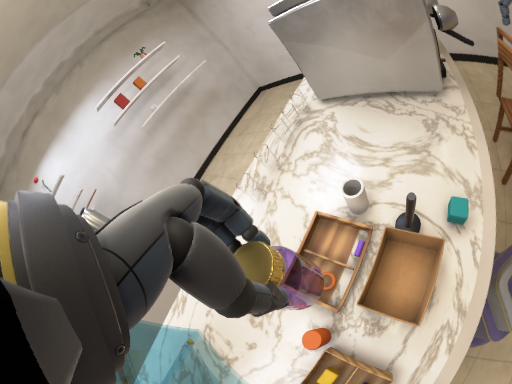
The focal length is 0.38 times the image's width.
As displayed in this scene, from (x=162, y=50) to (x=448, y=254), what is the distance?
399.1 centimetres

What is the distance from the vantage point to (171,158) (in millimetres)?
3003

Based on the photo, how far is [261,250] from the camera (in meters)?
0.13

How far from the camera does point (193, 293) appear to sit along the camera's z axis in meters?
0.07

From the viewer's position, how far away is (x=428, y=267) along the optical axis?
26.0 centimetres

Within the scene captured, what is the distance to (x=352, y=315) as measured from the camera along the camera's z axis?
12.40 inches

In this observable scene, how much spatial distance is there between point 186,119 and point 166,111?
396 millimetres

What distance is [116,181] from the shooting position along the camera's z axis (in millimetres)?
2425

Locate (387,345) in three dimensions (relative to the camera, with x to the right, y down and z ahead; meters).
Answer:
(0.259, 0.303, 0.230)

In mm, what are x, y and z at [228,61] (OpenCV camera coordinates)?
(-576, -2735, 3376)

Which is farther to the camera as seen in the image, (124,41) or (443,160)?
(124,41)

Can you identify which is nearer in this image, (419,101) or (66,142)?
(419,101)

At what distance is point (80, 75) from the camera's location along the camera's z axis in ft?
5.46

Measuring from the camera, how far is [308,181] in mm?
597

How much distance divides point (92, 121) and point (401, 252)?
3434mm

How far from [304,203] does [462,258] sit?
458mm

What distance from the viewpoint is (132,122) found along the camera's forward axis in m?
2.45

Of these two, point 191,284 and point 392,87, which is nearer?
point 191,284

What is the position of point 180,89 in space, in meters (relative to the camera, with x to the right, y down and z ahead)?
(-1.323, -1.796, 2.873)

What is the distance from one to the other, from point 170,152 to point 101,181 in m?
1.25

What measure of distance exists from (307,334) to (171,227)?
374 millimetres

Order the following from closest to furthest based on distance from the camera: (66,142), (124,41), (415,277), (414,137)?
(415,277) → (414,137) → (66,142) → (124,41)

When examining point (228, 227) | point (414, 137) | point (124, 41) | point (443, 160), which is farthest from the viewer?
point (124, 41)
